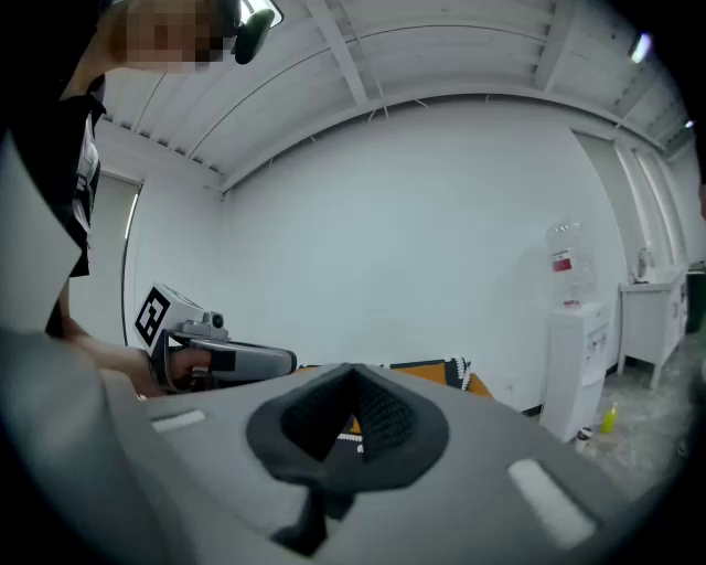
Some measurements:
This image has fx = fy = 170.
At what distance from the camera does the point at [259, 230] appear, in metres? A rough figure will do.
It's about 1.49 m away.
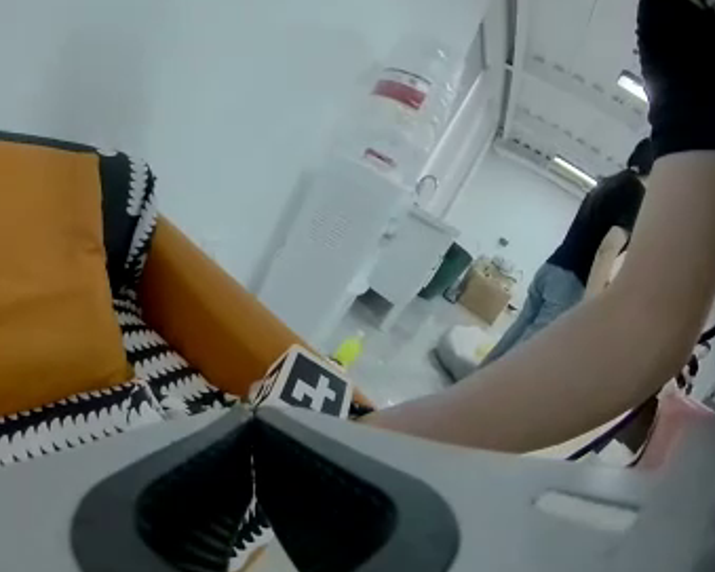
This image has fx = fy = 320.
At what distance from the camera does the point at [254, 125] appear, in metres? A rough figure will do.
It's about 0.79 m away.
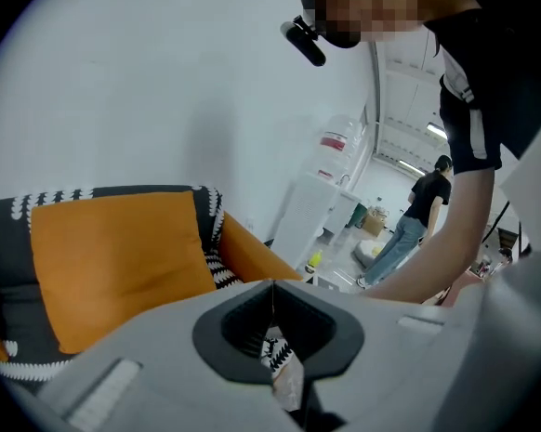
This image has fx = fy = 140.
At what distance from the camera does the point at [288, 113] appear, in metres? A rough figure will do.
It's about 0.73 m away.
